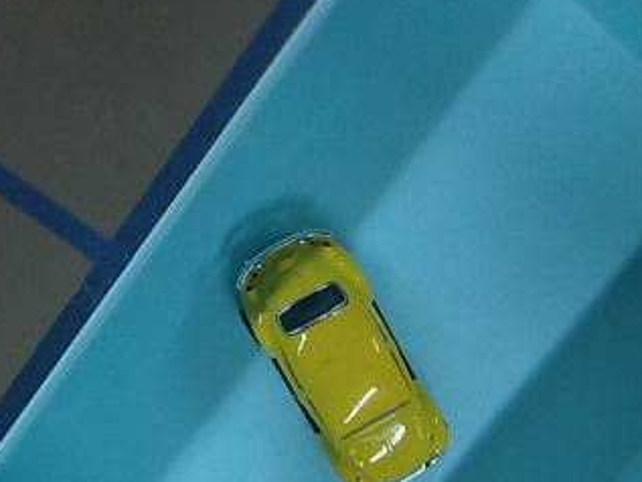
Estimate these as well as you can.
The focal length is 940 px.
Is the yellow car small enough across to fit a 19 mm opening? Reply YES or NO.
=> NO
The yellow car length? Give it in millimeters.
=> Best guess, 107 mm.
